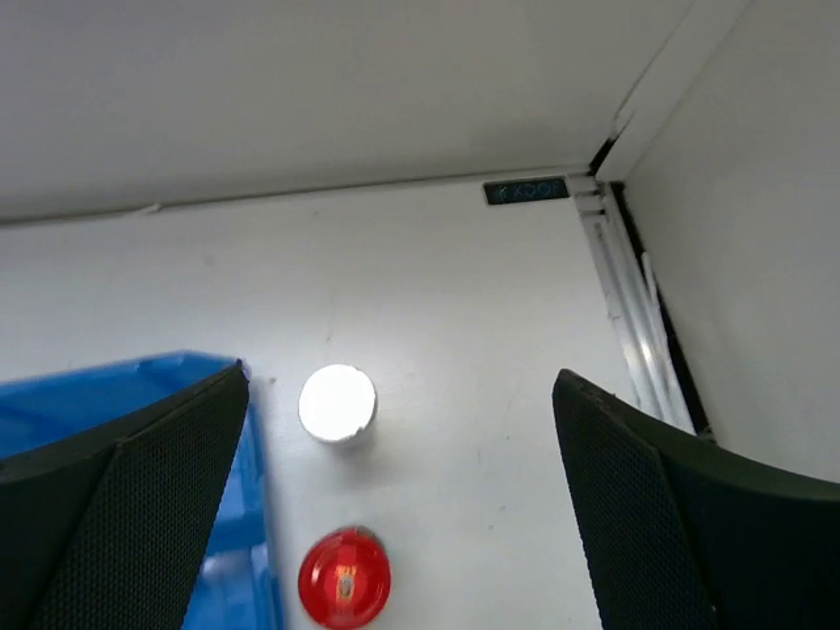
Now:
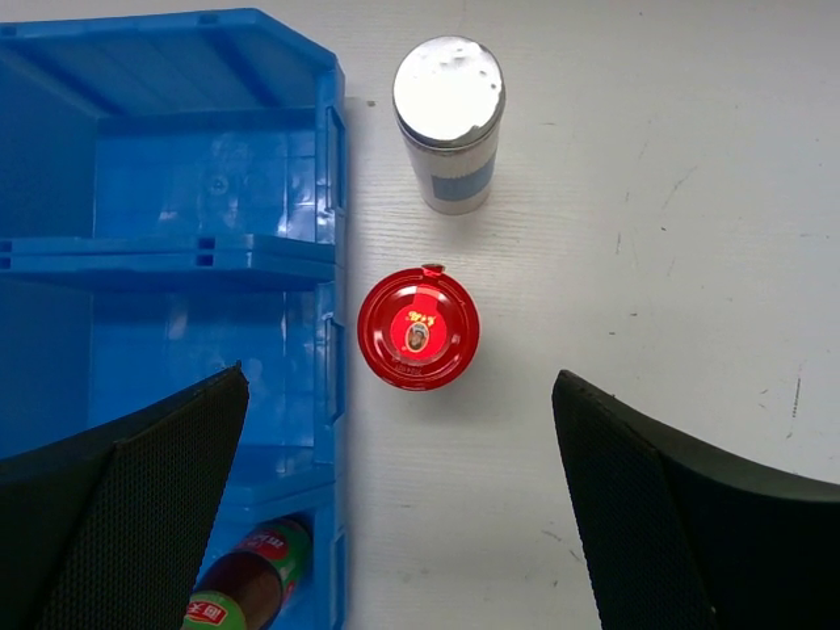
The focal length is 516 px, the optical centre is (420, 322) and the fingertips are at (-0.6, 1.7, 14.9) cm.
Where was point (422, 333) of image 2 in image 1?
[349, 581]
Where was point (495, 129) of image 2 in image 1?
[373, 419]
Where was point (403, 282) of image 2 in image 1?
[328, 547]
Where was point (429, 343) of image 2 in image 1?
[356, 588]
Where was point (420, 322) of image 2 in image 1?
[346, 573]
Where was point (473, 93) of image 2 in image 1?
[355, 399]
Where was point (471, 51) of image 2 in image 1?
[350, 373]
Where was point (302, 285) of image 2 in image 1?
[237, 548]
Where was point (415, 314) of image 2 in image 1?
[341, 567]
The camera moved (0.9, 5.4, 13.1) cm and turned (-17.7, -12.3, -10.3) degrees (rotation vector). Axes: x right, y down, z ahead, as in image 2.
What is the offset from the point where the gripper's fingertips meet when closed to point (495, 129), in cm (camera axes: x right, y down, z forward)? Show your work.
In image 1: (373, 419)
Lens distortion: small
Without the rotation = (373, 419) rotated by (17.7, 12.3, 10.3) degrees = (482, 259)
Disparity in y = 259 − 129 = 130 px
Pixels from centre = 259 − 322 = -63 px
Depth = (focal length × move down − pixels from centre × move ahead) ÷ disparity = (516 × 5.4 − (-63) × 13.1) ÷ 130 = (2786.4 − (-825.3)) ÷ 130 = 3611.7 ÷ 130 = 27.8 cm
Right of the camera = (x − centre x) × depth ÷ focal length = (495 − 420) × 27.8 ÷ 516 = 4.0 cm
Down from the camera = (y − centre y) × depth ÷ focal length = (129 − 322) × 27.8 ÷ 516 = -10.4 cm
From the fingertips = (right, down, depth) − fingertips = (4.0, -10.4, 27.8) − (-0.6, 1.7, 14.9) = (4.6, -12.1, 12.9) cm
Would closing now pinch that exact spot? no
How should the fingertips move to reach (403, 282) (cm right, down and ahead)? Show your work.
In image 1: (328, 547)
Lens distortion: small
Without the rotation = (328, 547) rotated by (17.7, 12.3, 10.3) degrees = (421, 364)
Disparity in y = 364 − 282 = 82 px
Pixels from centre = 364 − 322 = 42 px
Depth = (focal length × move down − pixels from centre × move ahead) ÷ disparity = (516 × 5.4 − 42 × 13.1) ÷ 82 = (2786.4 − 550.2) ÷ 82 = 2236.2 ÷ 82 = 27.3 cm
Right of the camera = (x − centre x) × depth ÷ focal length = (403 − 420) × 27.3 ÷ 516 = -0.9 cm
Down from the camera = (y − centre y) × depth ÷ focal length = (282 − 322) × 27.3 ÷ 516 = -2.1 cm
From the fingertips = (right, down, depth) − fingertips = (-0.9, -2.1, 27.3) − (-0.6, 1.7, 14.9) = (-0.3, -3.8, 12.4) cm
Would closing now pinch that exact spot? no
